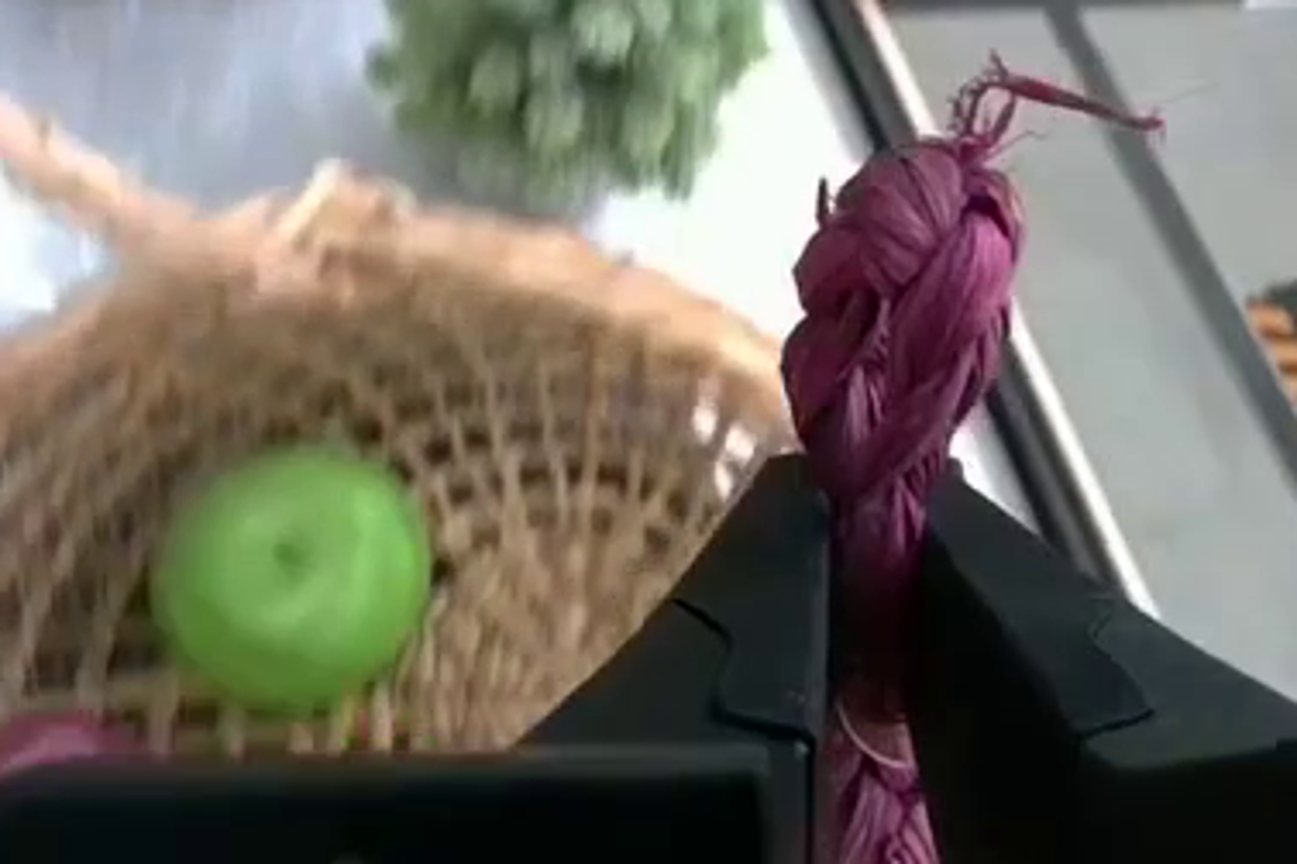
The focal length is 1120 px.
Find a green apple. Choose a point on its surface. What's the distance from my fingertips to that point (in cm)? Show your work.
Where the fingertips would meet: pixel (877, 528), depth: about 10.9 cm
Green apple: pixel (294, 549), depth: about 31.8 cm
Ahead = object depth - fingertip depth = 31.8 - 10.9 = 20.9 cm
Right of the fingertips: about -14.6 cm
Down from the fingertips: about 4.2 cm
Straight-line distance = sqrt(ahead^2 + right^2 + down^2) = sqrt(20.9^2 + (-14.6)^2 + 4.2^2) = 25.8 cm
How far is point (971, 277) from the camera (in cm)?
9.3
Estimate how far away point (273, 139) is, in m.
0.467
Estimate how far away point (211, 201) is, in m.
0.445
